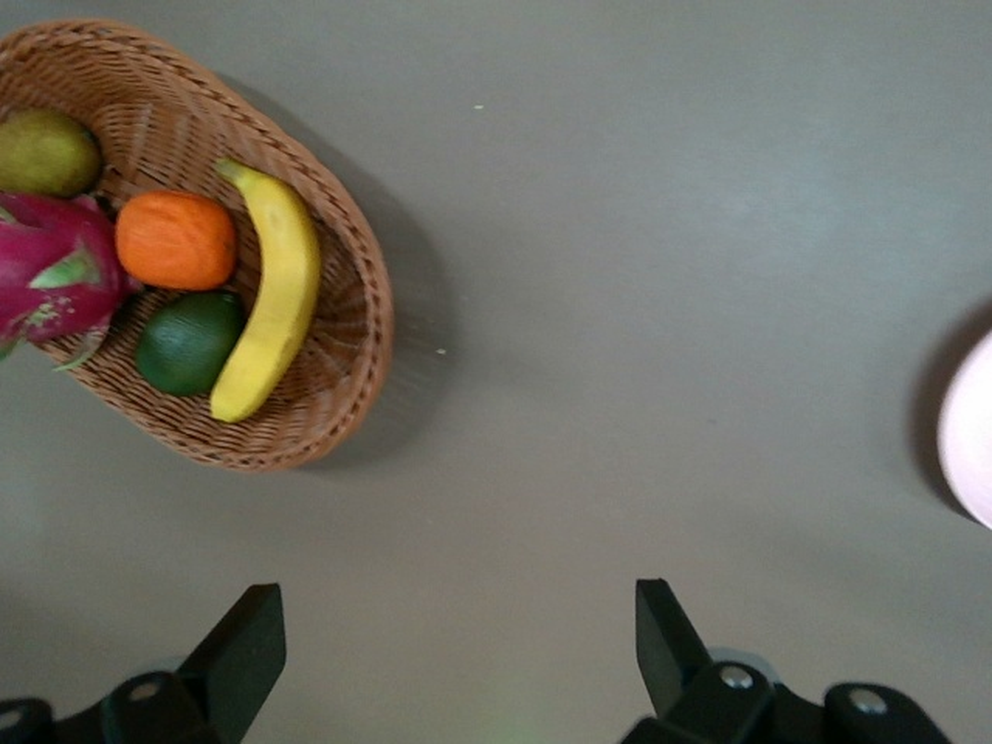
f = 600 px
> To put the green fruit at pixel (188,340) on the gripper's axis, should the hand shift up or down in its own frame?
up
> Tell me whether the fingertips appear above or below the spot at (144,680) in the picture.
above
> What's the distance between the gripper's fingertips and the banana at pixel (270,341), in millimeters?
315 millimeters
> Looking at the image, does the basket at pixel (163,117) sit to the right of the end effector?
no
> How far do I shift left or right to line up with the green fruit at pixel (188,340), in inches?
left by 8.1 inches
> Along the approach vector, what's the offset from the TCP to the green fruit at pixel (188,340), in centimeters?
26.6 centimeters
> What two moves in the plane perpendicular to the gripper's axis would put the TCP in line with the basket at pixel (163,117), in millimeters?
left by 234 millimeters, up by 216 millimeters
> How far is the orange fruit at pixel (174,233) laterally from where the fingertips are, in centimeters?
left by 20.2 centimeters
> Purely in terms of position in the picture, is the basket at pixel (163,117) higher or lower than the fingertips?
higher
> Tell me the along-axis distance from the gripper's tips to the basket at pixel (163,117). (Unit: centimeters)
30.3 centimeters
